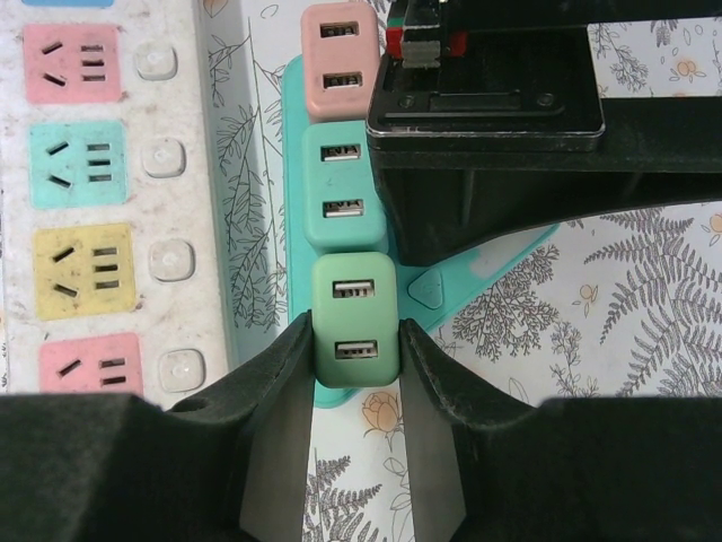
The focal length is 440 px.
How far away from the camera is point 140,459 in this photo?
0.035m

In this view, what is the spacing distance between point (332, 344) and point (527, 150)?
7.3cm

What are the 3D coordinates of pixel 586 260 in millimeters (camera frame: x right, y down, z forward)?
(121, -5, 240)

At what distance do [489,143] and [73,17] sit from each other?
0.182 m

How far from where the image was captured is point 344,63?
0.134 metres

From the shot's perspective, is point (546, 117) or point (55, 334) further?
point (55, 334)

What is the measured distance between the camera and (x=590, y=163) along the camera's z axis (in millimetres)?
94

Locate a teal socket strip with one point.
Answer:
(291, 169)

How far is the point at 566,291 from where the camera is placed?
0.235 metres

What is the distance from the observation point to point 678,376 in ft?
0.787

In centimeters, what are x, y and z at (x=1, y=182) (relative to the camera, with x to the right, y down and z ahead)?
(-13.5, -3.2, 16.4)

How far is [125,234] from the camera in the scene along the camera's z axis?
0.169m

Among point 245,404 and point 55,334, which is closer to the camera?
point 245,404

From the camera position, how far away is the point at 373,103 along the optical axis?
10.3cm

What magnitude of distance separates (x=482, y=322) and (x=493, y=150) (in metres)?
0.141

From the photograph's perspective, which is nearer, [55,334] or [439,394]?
[439,394]

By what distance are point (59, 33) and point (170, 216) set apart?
87 millimetres

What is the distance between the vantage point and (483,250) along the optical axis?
0.179 m
